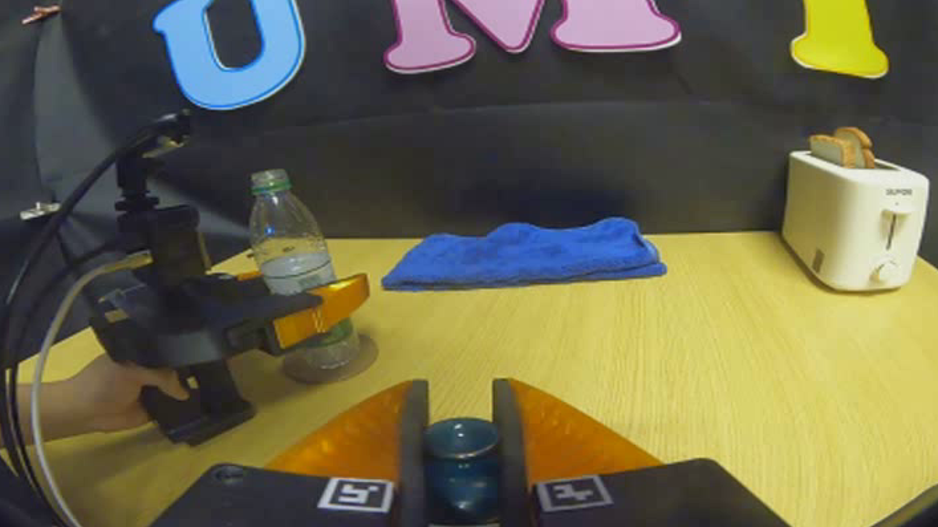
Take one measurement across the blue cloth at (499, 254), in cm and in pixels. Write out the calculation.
True size ~ 34.1 cm
Opposite edges: (399, 261), (652, 245)
Apparent size = sqrt((652 - 399)**2 + (261 - 245)**2) = 254 px
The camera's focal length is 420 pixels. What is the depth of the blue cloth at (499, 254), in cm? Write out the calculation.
Depth = focal length * true size / apparent size = 420 * 34.1 / 254 = 56.4 cm
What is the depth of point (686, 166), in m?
0.507
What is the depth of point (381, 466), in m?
0.083
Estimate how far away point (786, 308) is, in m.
0.342
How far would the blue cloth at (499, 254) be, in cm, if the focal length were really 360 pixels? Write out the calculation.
Depth = focal length * true size / apparent size = 360 * 34.1 / 254 = 48.3 cm
